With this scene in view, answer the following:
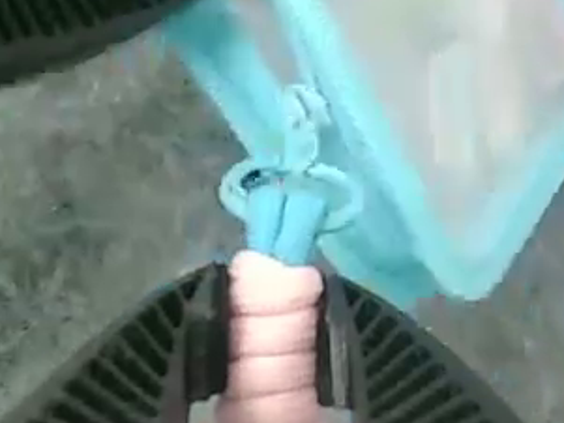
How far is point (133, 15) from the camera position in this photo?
0.175 metres

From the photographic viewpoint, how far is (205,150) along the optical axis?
0.307 m

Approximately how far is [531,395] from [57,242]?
0.178 metres

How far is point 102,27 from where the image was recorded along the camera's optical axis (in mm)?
169

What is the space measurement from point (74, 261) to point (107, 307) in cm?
2.0

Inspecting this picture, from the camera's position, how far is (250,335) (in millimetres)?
135

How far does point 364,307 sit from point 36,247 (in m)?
0.193

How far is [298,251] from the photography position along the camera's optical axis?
145 mm

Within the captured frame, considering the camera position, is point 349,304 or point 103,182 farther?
point 103,182

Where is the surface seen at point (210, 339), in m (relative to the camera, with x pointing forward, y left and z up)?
(0.125, 0.010, -0.019)

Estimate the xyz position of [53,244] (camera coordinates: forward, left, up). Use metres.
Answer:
(0.297, 0.078, -0.011)

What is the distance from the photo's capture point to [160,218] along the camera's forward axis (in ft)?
0.992

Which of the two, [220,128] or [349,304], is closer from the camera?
[349,304]

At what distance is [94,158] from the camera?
30.3 cm

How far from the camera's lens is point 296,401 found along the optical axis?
13.4 cm

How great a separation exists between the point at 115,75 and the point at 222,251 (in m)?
0.075

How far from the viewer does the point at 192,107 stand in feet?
1.013

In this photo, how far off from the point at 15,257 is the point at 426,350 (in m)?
0.210

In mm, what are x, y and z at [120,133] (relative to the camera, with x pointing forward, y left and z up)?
(305, 58, 28)

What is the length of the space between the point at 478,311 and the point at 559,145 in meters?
0.069

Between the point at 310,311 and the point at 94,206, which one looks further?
the point at 94,206
